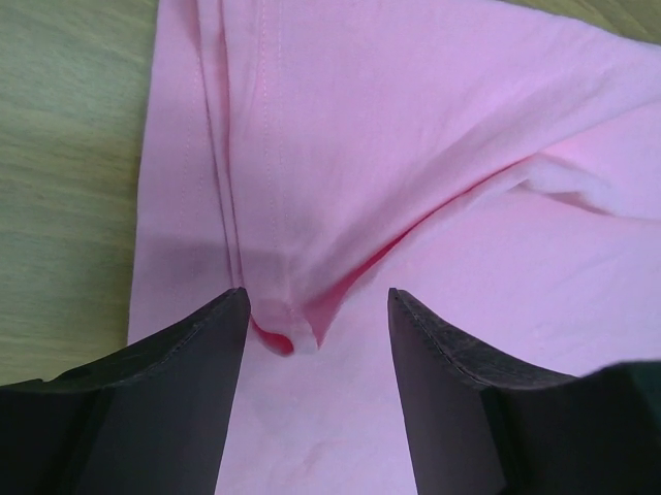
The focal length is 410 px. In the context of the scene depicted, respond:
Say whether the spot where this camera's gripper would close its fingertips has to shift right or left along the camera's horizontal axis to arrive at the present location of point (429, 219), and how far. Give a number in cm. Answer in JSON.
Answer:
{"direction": "right", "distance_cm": 5.2}

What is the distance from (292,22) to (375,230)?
0.313 ft

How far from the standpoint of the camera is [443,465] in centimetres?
7.9

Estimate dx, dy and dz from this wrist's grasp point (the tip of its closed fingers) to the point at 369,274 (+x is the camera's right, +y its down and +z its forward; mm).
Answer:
(23, -6, 40)

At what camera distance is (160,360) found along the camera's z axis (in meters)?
0.083

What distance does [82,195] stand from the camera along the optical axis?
0.144m

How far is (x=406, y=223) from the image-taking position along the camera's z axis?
0.643 feet

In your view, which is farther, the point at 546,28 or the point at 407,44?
the point at 546,28

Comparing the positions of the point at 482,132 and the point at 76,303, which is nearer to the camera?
the point at 76,303

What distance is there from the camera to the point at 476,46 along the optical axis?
190mm

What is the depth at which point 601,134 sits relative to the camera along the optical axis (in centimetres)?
23.5

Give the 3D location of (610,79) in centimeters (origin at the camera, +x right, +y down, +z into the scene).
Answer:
(15.2, -9.5, 21.9)

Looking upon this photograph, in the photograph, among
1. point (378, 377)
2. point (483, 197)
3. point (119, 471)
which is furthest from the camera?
point (378, 377)

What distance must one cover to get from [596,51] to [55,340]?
292mm

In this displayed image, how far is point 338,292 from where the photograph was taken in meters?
0.191

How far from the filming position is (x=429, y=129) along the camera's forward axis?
19.4 cm

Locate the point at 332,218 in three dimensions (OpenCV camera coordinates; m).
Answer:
(-0.001, -0.016, 0.185)

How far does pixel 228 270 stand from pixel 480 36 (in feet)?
0.523

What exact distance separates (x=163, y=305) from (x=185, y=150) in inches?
2.49

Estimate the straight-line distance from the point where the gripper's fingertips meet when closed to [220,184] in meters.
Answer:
0.060

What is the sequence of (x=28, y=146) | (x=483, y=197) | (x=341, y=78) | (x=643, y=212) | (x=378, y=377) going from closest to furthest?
(x=28, y=146), (x=341, y=78), (x=483, y=197), (x=378, y=377), (x=643, y=212)

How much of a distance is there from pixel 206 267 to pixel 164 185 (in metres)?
0.037

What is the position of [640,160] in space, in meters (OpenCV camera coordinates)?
(0.197, -0.060, 0.256)

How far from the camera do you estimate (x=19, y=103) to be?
13.0cm

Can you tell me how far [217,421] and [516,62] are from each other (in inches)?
8.21

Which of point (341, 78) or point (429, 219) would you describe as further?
point (429, 219)

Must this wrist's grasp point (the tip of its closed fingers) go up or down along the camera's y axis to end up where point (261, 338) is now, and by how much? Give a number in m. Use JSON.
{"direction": "down", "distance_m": 0.022}
